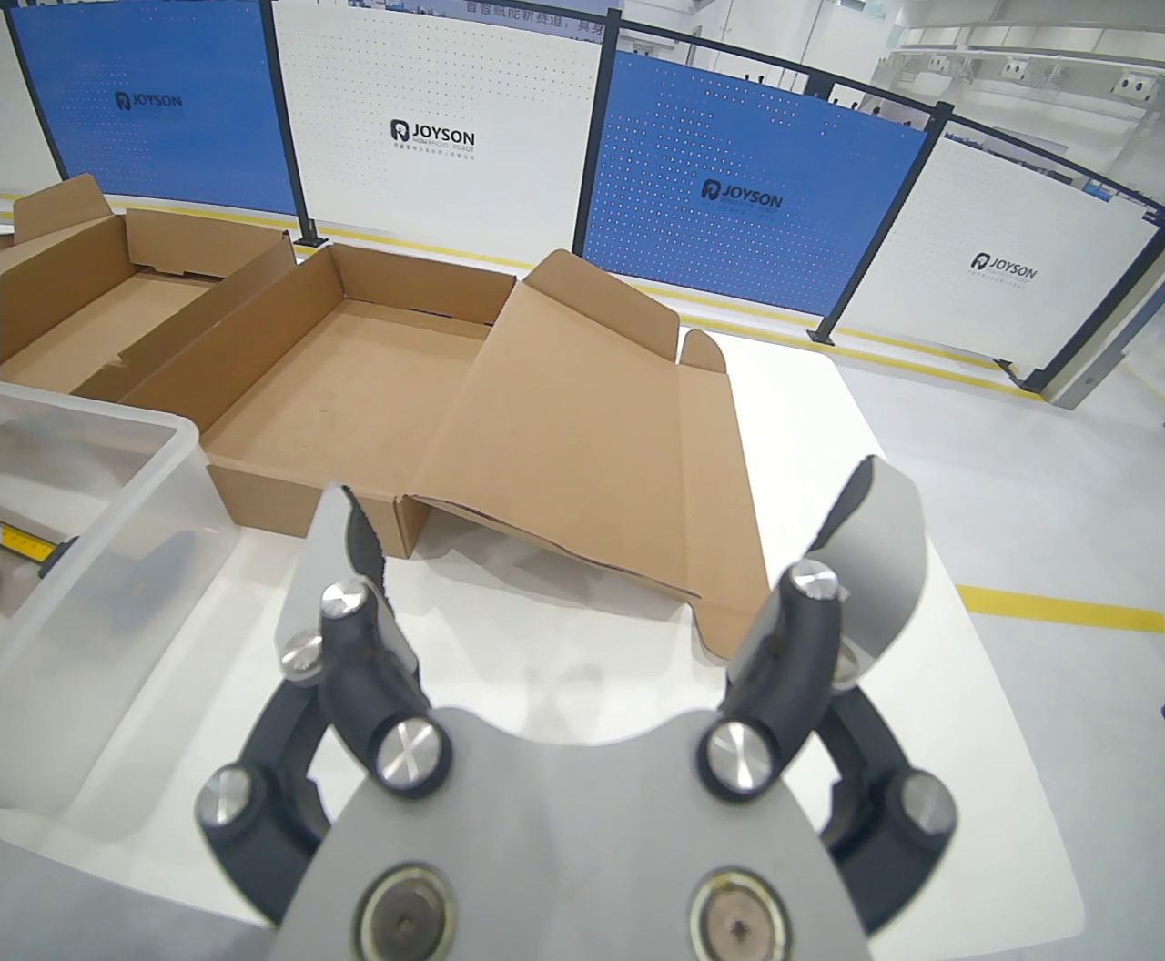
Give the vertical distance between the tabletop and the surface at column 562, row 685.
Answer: 0 mm
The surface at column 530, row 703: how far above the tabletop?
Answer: 0 mm
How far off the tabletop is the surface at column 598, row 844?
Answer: 215 mm
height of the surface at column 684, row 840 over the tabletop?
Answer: 217 mm
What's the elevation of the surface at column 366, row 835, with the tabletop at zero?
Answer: 211 mm
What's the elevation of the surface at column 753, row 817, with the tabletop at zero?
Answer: 218 mm
